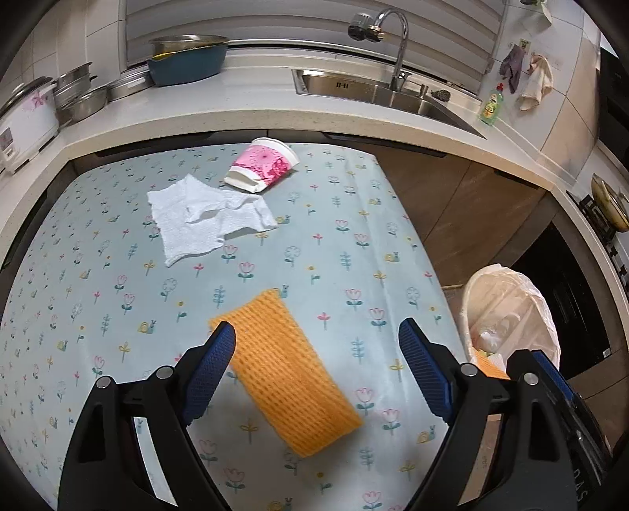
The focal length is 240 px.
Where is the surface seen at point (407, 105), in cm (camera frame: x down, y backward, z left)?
(-57.8, -76.0, -35.5)

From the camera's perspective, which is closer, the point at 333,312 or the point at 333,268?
the point at 333,312

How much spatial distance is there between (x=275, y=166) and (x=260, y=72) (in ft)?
1.843

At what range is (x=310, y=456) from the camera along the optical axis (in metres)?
0.138

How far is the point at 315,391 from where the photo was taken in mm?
159

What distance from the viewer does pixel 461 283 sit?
1.110 m

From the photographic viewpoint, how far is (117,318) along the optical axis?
0.588 feet

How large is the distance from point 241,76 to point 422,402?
0.842 meters

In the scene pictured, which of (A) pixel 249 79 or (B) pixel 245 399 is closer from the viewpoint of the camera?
(B) pixel 245 399

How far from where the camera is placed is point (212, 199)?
11.31 inches

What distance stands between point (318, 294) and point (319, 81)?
82.1 cm

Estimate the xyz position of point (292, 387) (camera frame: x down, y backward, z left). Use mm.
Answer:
(100, -165, 17)

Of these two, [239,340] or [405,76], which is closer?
[239,340]

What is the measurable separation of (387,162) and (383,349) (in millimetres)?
425

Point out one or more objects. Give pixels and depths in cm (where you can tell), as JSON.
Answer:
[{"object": "flower-print table", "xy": [98, 313]}, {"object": "blue pot", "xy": [189, 61]}, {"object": "bin", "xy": [510, 313], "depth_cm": 34.0}, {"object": "rice cooker", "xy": [22, 117]}, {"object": "crumpled white tissue", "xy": [209, 218], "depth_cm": 27.2}, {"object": "pink paper cup", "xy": [260, 165], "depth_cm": 30.3}]

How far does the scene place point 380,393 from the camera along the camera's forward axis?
176 mm

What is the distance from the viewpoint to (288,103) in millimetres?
389

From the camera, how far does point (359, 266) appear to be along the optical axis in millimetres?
257
